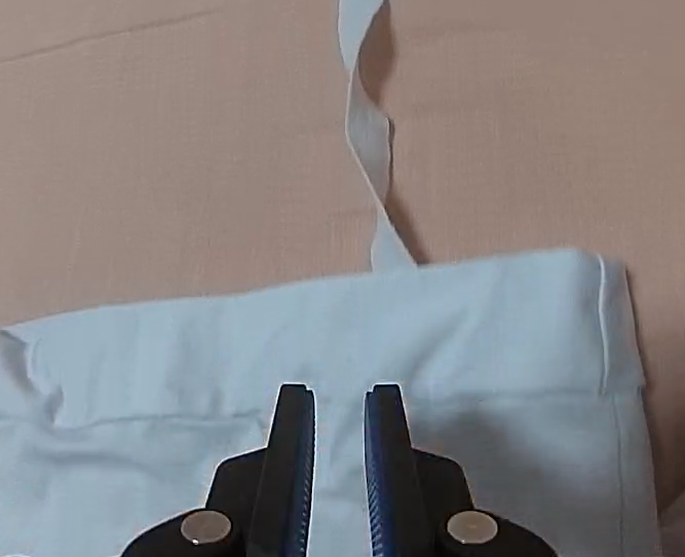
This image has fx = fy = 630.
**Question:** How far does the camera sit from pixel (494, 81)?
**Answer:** about 194 millimetres

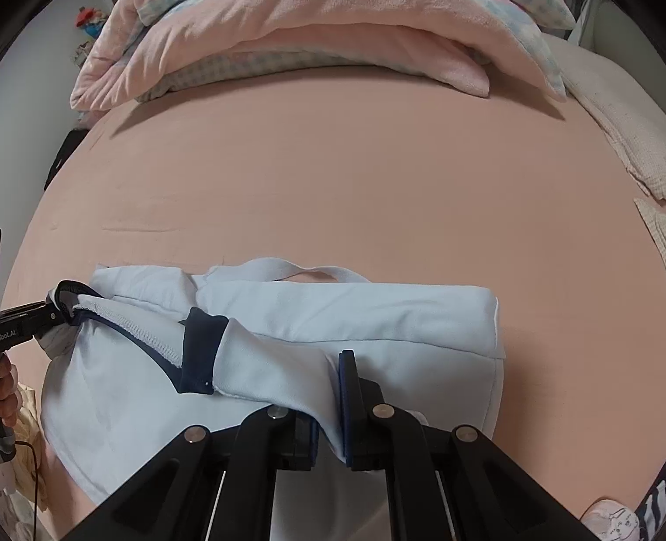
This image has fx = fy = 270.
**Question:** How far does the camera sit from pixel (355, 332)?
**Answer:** about 133 millimetres

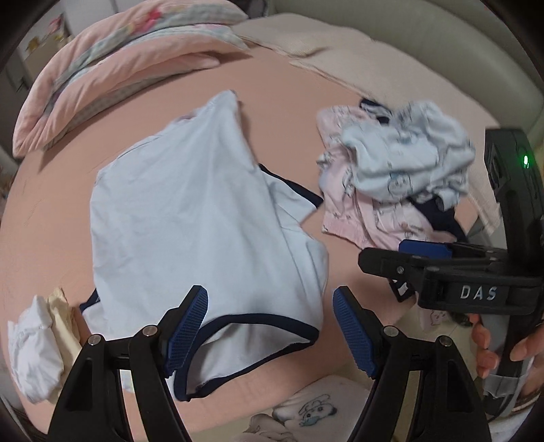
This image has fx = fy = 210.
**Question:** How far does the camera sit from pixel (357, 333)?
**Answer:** about 80 millimetres

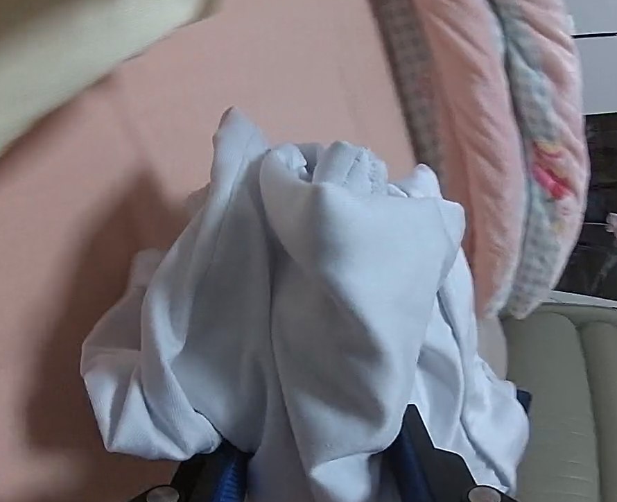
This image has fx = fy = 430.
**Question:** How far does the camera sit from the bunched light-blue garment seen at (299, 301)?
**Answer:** about 94 millimetres

